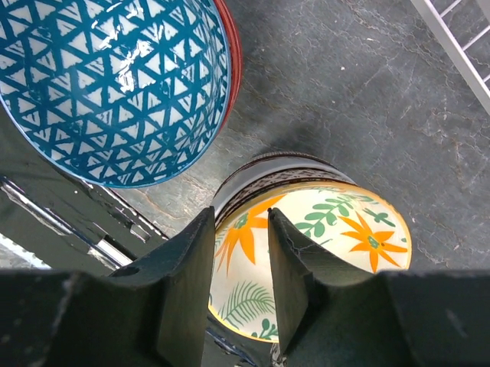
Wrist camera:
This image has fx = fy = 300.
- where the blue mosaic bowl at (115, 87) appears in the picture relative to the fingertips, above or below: Above.
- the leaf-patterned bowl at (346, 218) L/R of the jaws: Right.
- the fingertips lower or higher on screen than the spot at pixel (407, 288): Higher.
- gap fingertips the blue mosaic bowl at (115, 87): 11.5 centimetres.
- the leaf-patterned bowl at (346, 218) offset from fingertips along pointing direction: 2.3 centimetres.
